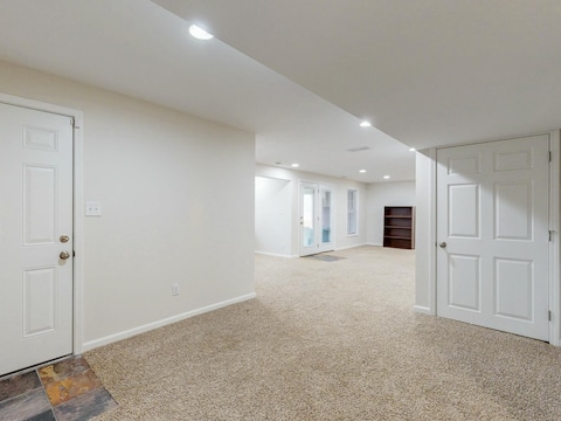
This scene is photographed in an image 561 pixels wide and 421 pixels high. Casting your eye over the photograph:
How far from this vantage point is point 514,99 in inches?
87.1

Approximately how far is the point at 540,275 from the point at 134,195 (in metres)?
4.04

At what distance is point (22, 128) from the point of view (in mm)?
2081

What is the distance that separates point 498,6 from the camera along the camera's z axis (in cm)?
121

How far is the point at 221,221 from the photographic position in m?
3.68

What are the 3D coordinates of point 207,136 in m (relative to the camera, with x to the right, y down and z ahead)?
(-0.90, -0.89, 3.46)

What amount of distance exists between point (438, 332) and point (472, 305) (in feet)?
1.97

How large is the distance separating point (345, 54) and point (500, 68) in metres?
0.89

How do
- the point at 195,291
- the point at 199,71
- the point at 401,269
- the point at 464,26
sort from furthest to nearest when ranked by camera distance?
the point at 401,269
the point at 195,291
the point at 199,71
the point at 464,26

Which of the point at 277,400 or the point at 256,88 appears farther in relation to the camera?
the point at 256,88

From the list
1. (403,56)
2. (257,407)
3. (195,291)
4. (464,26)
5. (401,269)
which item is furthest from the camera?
(401,269)

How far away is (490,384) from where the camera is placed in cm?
227

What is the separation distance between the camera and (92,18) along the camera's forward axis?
1.56 m

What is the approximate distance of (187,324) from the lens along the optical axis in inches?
122

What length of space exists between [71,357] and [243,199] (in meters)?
2.49

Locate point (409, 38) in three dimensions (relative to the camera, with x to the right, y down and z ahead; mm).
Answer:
(582, -792, 1410)

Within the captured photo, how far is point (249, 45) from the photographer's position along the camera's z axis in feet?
4.57

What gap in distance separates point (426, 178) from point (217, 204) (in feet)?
8.46

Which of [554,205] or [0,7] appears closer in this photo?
[0,7]

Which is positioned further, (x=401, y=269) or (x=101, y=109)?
(x=401, y=269)

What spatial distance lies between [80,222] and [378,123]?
2.74 m

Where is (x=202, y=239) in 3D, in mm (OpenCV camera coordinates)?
(-948, 343, 3440)

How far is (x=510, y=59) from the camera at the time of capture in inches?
64.1
